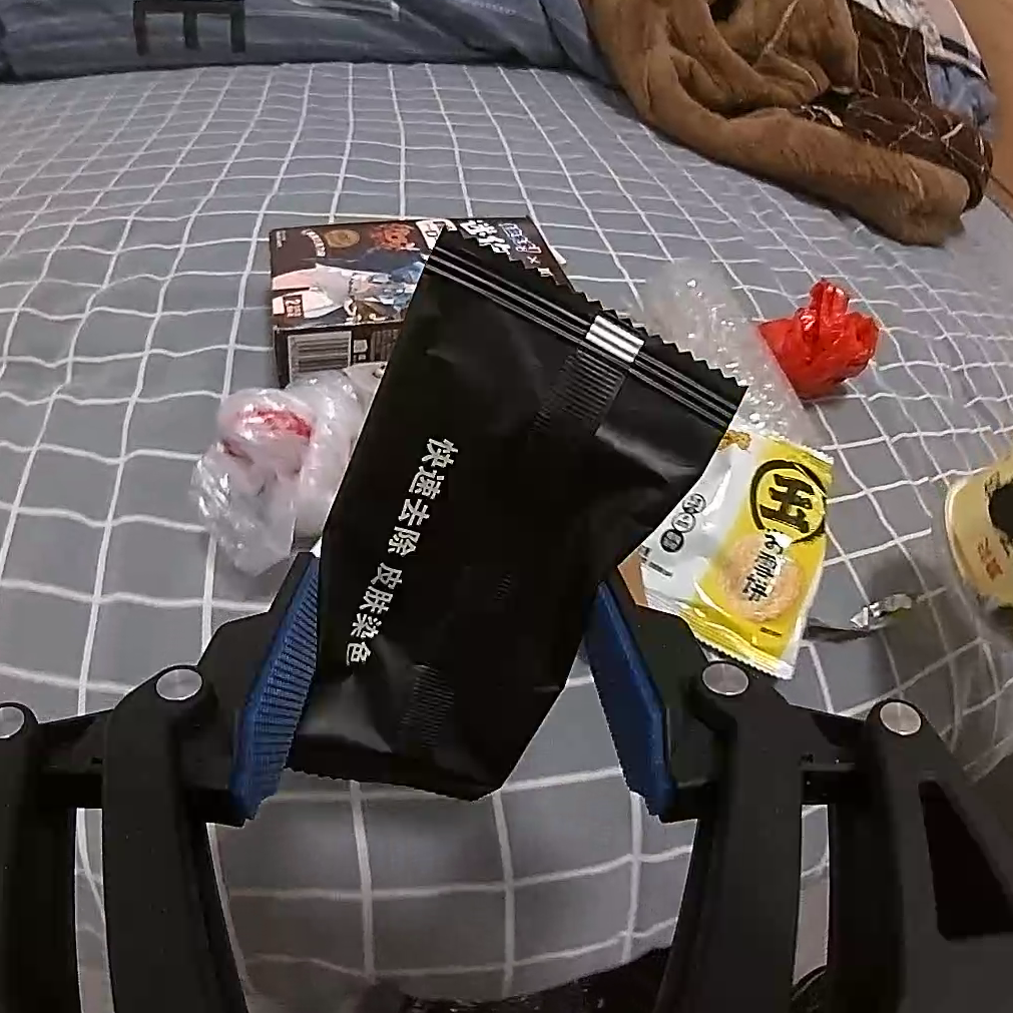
Confirm or deny: the black packet at column 534, row 434 is wider than 27 millimeters. yes
Hey, which is nearer the camera, the yellow snack packet at column 734, row 560 or the black packet at column 534, row 434? the black packet
